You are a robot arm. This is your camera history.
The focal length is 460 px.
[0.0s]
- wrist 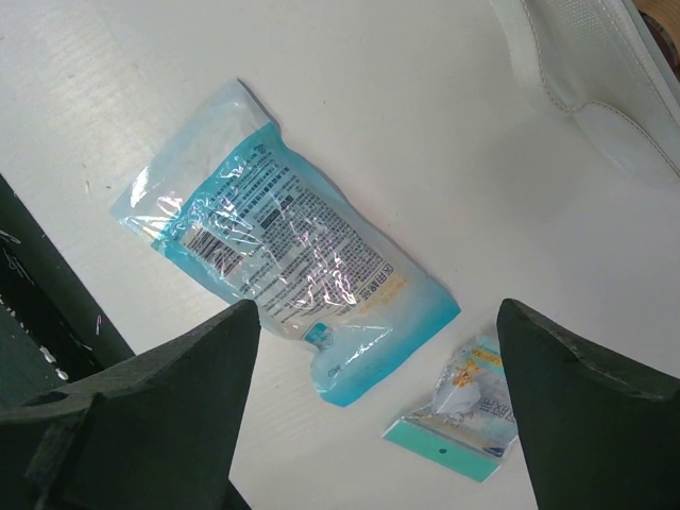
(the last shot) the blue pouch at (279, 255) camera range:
241 millimetres
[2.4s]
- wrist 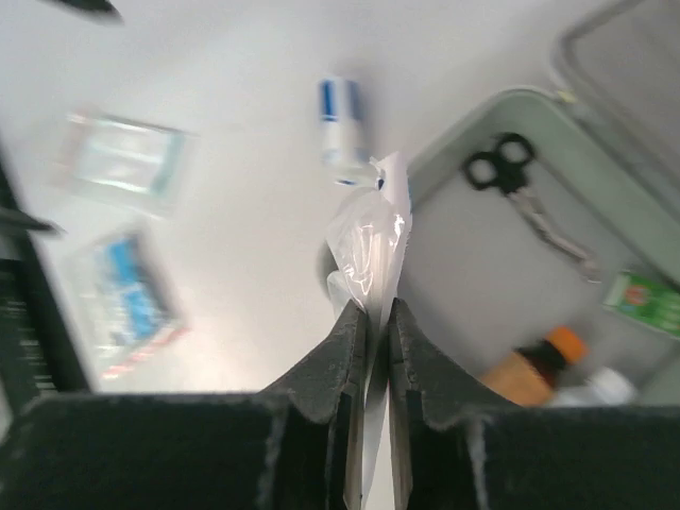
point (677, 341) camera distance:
341 millimetres
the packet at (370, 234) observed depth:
130 millimetres
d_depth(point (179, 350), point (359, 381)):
351 millimetres
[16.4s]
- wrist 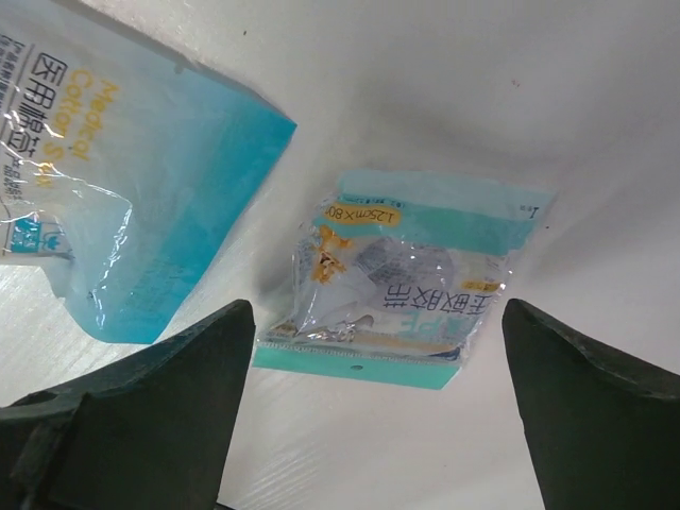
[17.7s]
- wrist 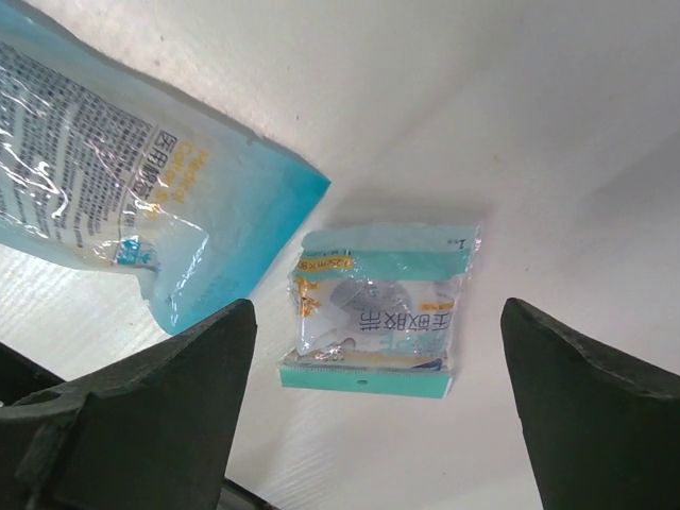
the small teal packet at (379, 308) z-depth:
174 millimetres
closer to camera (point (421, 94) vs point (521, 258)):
point (421, 94)
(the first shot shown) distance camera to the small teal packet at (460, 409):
258 millimetres
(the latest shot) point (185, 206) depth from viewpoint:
159 millimetres
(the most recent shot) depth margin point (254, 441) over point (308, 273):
89 millimetres
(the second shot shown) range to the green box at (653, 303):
329 millimetres
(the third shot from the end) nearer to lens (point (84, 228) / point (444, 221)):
point (444, 221)
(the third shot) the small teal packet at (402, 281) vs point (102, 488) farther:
the small teal packet at (402, 281)
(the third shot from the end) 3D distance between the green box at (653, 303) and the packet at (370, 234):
310 millimetres
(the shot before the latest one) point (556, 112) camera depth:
119 millimetres
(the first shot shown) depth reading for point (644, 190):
239 millimetres
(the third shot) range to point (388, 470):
227 millimetres
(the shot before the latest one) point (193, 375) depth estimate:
104 millimetres
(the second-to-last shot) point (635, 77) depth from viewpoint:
113 millimetres
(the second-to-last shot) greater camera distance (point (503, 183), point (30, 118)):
point (503, 183)
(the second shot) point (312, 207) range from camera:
428 millimetres
